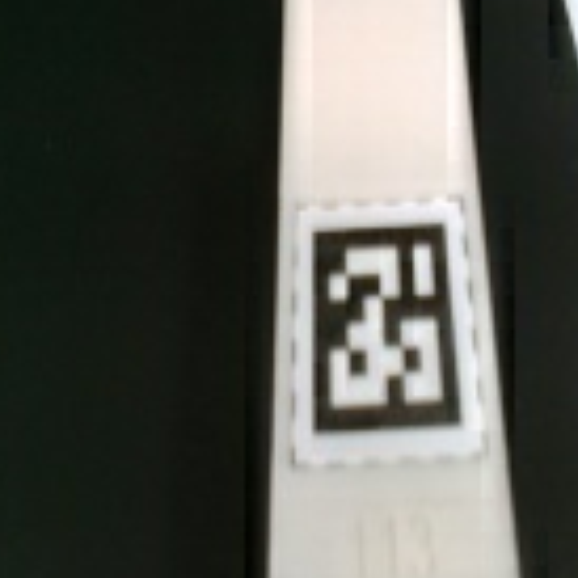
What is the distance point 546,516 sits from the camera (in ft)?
0.355

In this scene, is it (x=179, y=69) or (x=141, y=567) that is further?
(x=179, y=69)

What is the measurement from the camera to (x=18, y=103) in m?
0.157

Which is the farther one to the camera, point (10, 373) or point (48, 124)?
point (48, 124)

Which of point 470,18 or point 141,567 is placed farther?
point 470,18

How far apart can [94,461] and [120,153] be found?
43 mm

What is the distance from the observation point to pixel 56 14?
168mm

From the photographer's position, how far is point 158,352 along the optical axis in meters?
0.129

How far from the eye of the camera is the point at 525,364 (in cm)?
11.9

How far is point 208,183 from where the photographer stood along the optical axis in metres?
0.143

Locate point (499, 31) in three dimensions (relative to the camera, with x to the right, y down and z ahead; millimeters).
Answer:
(48, -33, 150)

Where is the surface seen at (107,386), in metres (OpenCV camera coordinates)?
(-0.034, 0.010, 0.128)

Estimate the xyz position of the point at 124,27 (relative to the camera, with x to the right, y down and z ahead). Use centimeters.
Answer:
(-3.9, -3.5, 16.3)

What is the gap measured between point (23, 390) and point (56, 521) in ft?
0.061

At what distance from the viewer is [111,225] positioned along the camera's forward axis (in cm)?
14.2

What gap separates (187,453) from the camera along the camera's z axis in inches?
4.76

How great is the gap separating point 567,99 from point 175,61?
0.088 m

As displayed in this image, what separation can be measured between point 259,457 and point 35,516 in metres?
0.039

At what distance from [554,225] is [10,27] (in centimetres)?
12.8

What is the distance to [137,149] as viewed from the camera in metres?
0.149
